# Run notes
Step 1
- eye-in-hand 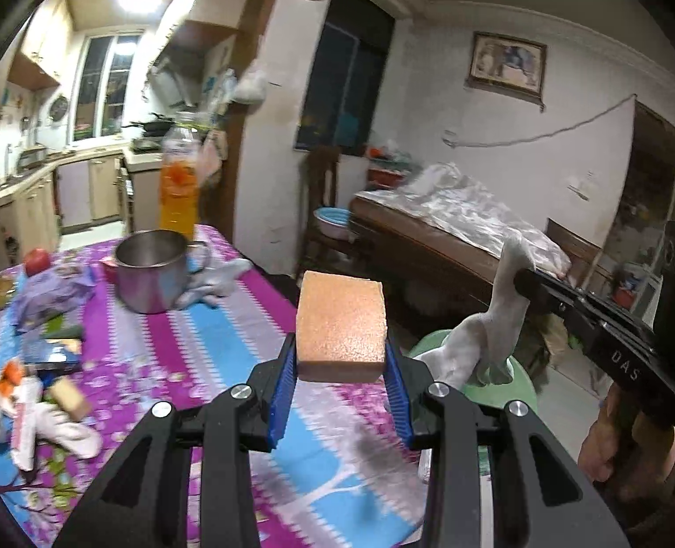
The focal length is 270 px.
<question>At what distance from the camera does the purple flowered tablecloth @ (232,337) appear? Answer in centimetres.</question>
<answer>35.5 cm</answer>
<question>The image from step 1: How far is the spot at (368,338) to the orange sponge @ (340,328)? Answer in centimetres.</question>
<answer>1.2 cm</answer>
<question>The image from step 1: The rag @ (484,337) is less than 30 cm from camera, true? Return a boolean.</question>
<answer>true</answer>
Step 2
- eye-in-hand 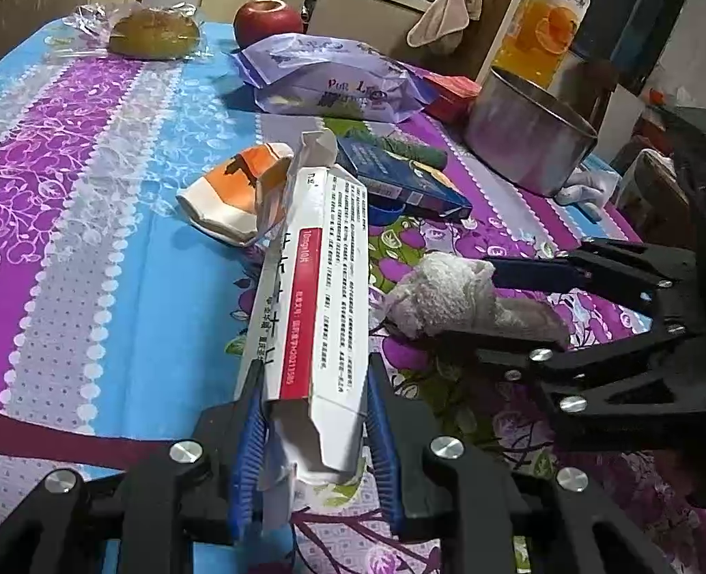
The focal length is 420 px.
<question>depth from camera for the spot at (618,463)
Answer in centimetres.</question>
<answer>19.6 cm</answer>
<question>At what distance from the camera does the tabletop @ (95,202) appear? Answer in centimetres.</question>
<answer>19.3 cm</answer>
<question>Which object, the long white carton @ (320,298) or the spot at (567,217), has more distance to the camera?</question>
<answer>the spot at (567,217)</answer>
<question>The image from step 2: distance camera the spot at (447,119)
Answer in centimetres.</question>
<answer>43.8 cm</answer>
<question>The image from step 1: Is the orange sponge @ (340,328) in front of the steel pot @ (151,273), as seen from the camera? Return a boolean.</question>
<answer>true</answer>
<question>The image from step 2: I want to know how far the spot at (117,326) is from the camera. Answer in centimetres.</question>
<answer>15.4 cm</answer>
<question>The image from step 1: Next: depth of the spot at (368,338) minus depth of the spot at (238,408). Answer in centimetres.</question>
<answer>3.9 cm</answer>
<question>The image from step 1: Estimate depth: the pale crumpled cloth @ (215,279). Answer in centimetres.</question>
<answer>40.1 cm</answer>
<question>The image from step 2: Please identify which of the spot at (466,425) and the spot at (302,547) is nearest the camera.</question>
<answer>the spot at (302,547)</answer>
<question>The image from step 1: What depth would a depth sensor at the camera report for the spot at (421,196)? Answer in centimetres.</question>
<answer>149.0 cm</answer>
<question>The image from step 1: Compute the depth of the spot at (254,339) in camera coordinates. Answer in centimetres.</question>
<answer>36.2 cm</answer>
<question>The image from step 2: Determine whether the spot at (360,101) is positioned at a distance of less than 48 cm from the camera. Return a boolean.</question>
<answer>true</answer>
